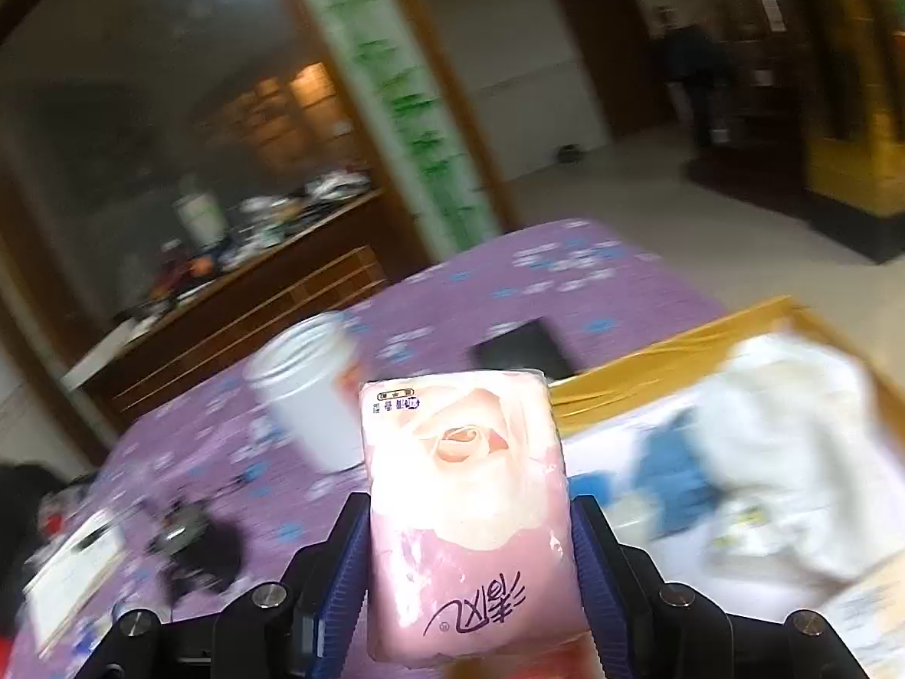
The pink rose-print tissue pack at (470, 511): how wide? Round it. About 5 centimeters
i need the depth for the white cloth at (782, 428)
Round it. About 15 centimeters
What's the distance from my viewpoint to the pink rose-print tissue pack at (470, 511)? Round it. About 10 centimeters
